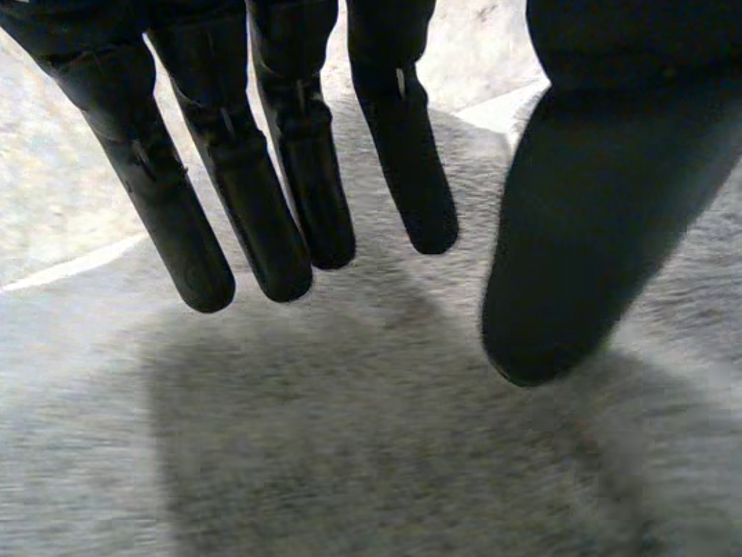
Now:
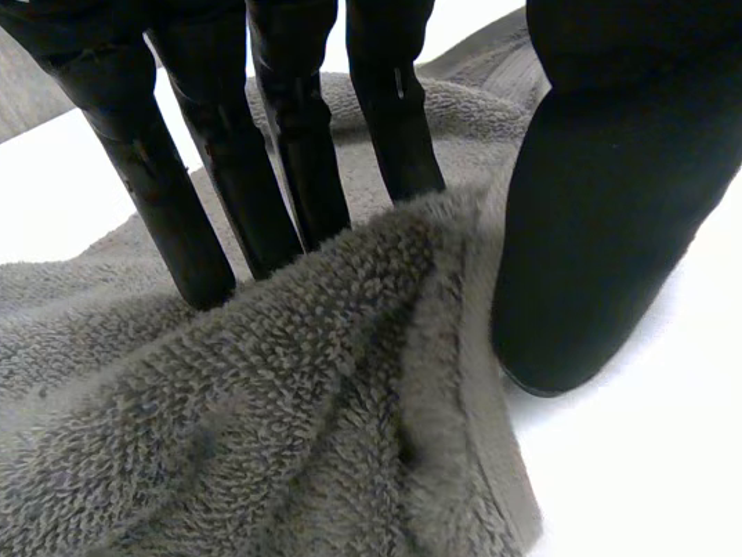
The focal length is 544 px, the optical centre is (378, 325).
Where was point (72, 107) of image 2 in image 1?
hidden
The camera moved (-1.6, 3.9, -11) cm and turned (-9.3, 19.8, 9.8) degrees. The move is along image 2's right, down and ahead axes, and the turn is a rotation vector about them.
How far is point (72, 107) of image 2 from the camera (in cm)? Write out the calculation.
Match in image 1: hidden, so can't triangulate
Depth by eye ≈ 63.5 cm
